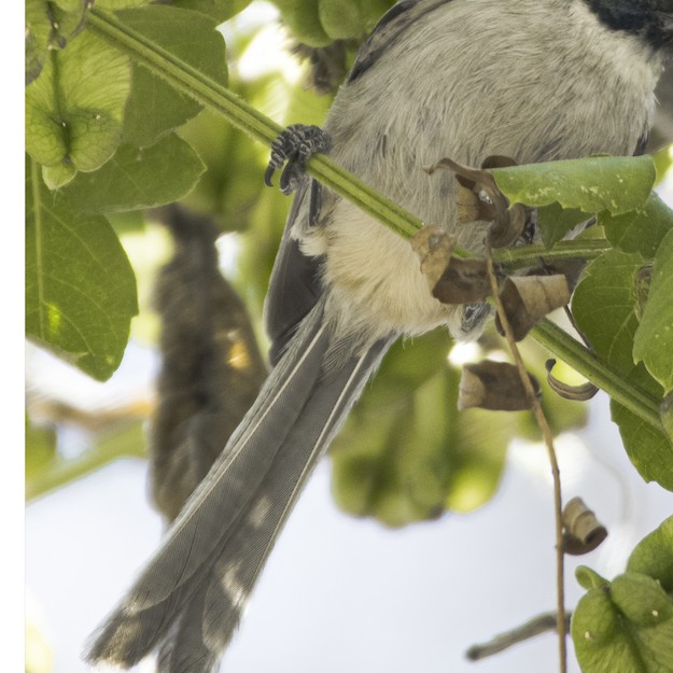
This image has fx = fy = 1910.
Which has the larger distance to the camera, the green branch @ (363, 195) or the bird? Answer in a sentence. -> Between the green branch @ (363, 195) and the bird, the greater distance from the camera belongs to the bird.
How far does the thin twig @ (559, 527) lie from the point of view of this shot? Tell me briefly. -> The thin twig @ (559, 527) is at a depth of 19.2cm.
Quick check: how far is the spot at pixel (334, 314) from the thin twig @ (559, 527)? Answer in a sentence. -> distance from the spot at pixel (334, 314) to the thin twig @ (559, 527) is roughly 8.5cm
